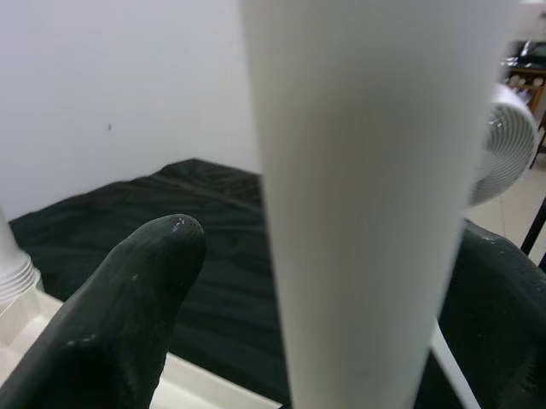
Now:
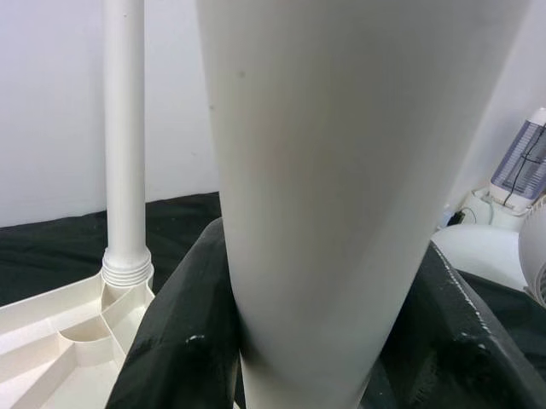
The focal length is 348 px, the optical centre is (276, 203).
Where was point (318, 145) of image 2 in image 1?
out of view
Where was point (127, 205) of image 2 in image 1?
out of view
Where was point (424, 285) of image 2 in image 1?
on the gripper
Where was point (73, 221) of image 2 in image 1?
out of view
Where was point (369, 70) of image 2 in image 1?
out of view
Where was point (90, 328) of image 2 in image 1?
out of view
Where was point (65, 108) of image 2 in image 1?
out of view
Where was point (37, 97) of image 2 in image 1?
out of view
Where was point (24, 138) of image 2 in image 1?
out of view
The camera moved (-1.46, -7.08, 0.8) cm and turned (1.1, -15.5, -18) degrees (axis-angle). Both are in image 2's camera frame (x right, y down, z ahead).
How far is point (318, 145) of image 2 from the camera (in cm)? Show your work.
Match in image 1: out of view, so can't triangulate
Depth ≈ 5.0 cm
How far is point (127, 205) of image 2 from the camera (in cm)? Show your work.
Match in image 1: out of view, so can't triangulate
Depth ≈ 39.9 cm
